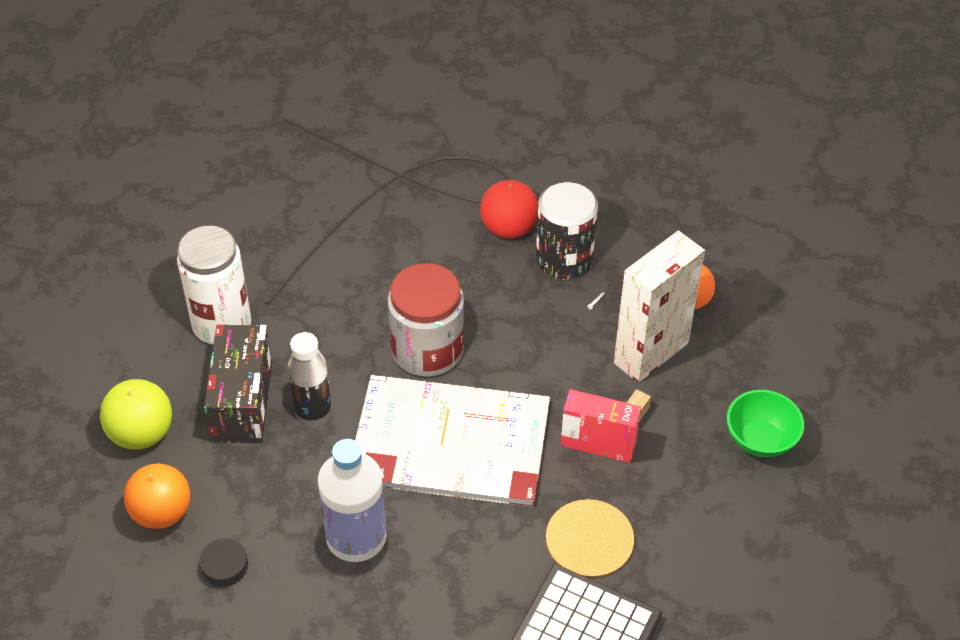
(1) Pick the farther one: the book @ (454, 439) or the surface at (263, 56). Answer in JSON.
Solution: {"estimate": "surface at (263, 56)"}
(2) Using depth, how far is the book @ (454, 439) from the bowl @ (765, 423) (meters)? No need to be exact. Answer in JSON.
Solution: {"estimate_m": 0.4}
(3) between the surface at (46, 108) and the jar @ (426, 319) which is further from camera
Answer in JSON.
Solution: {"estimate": "surface at (46, 108)"}
(4) Is it the case that the surface at (569, 402) is closer to the camera than the surface at (957, 107)? Answer in JSON.
Solution: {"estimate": true}
(5) Could you tell me how far apart the surface at (747, 97) and the jar @ (426, 319) really are (meters)? No need to be exact. Answer in JSON.
Solution: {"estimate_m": 0.7}
(6) Camera-to-bowl @ (765, 423) range (meters)? No need to be exact. Answer in JSON.
Solution: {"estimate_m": 1.8}
(7) Need the closer of the surface at (747, 97) and the surface at (454, 421) to the camera. Answer in JSON.
Solution: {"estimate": "surface at (454, 421)"}
